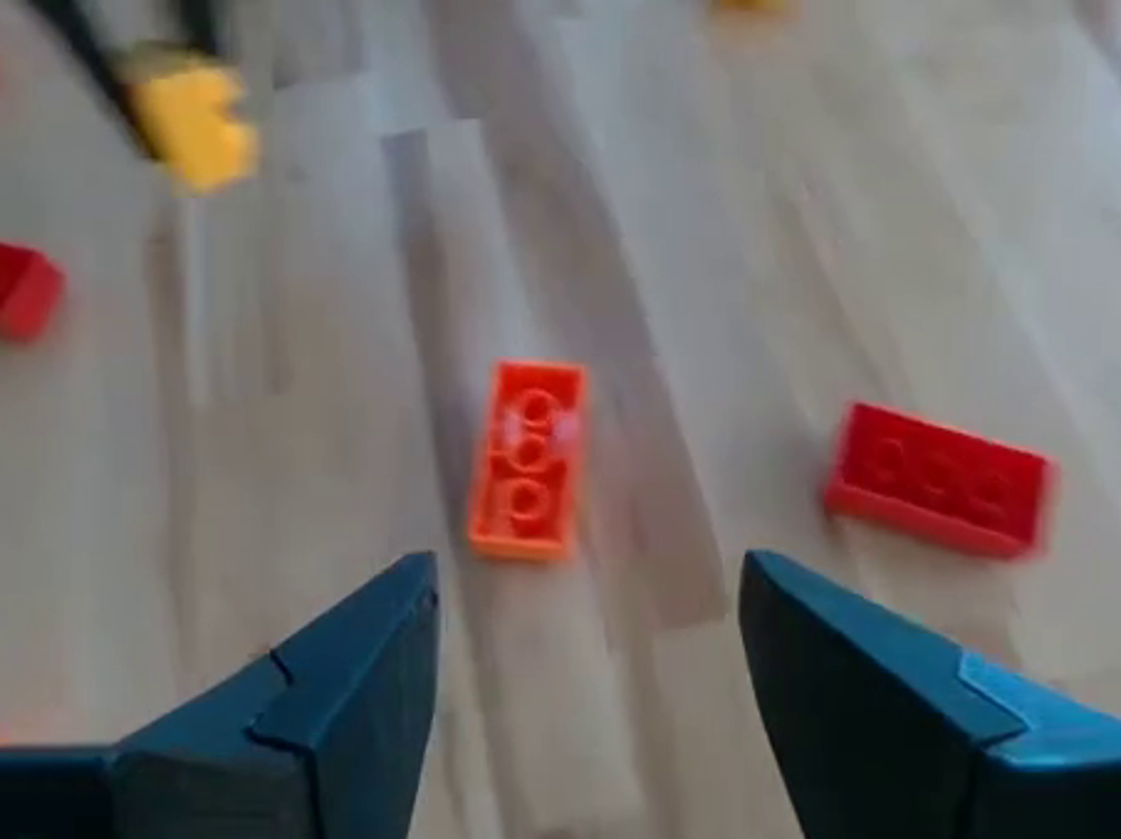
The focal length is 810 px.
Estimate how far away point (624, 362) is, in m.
0.302
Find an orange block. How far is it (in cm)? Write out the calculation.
Location: (528, 459)
Edge pixels: (518, 558), (537, 363)
Size in pixels = sqrt((537 - 518)^2 + (558 - 363)^2) = 196 px
Real size ≈ 6.7 cm
Depth = focal length * real size / size in pixels = 810 * 6.7 / 196 = 27.7 cm
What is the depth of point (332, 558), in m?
0.279
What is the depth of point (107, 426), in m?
0.303
